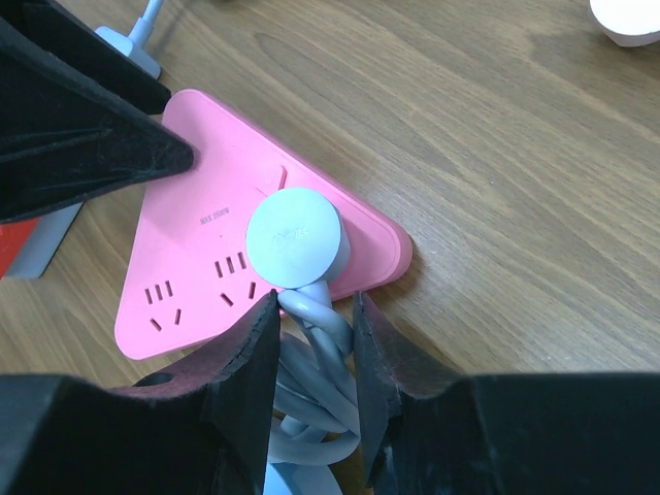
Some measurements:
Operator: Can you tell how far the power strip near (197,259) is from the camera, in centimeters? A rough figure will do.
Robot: It's roughly 19 cm from the lens.
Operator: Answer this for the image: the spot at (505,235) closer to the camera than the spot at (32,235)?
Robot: yes
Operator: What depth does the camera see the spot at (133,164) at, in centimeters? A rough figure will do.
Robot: 16 cm.
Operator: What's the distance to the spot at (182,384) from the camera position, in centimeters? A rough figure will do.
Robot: The depth is 7 cm.
